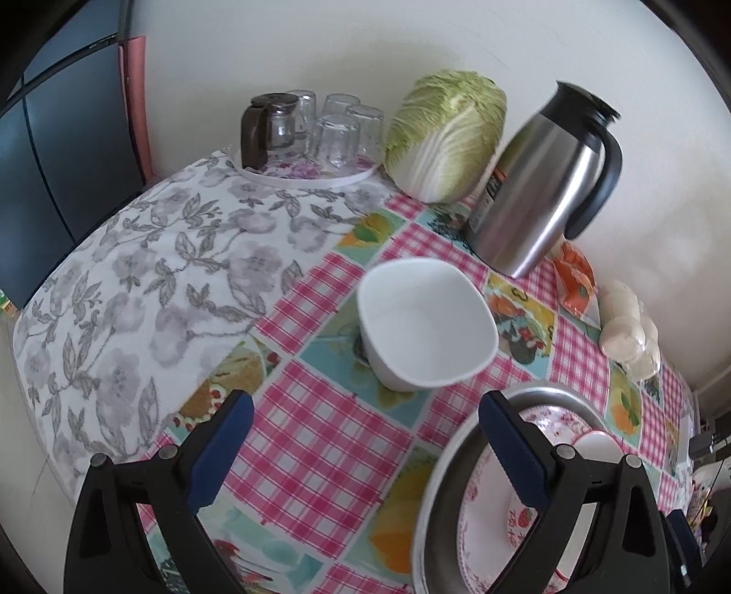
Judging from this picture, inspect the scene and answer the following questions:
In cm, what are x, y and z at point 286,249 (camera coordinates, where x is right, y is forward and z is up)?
(-8.7, 29.9, 7.3)

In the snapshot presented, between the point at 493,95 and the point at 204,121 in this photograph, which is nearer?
the point at 493,95

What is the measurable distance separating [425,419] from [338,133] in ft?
1.207

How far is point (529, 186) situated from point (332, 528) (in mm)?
386

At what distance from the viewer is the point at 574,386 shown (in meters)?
0.268

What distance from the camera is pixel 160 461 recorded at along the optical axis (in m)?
0.057

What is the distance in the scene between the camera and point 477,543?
0.137 meters

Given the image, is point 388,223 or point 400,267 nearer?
point 400,267

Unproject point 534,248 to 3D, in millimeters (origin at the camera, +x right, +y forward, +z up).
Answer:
(221, 309, 86)

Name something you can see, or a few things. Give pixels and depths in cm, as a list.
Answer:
- white bowl (425, 325): 27.2 cm

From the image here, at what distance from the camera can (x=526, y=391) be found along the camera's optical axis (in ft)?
0.621

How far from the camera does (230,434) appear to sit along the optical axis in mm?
84

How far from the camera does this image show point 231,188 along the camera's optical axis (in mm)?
346

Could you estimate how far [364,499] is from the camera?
0.181m

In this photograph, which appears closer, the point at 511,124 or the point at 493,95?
the point at 493,95

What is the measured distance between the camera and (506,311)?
309 mm

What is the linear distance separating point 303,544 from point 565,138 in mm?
447

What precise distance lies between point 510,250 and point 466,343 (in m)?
0.173
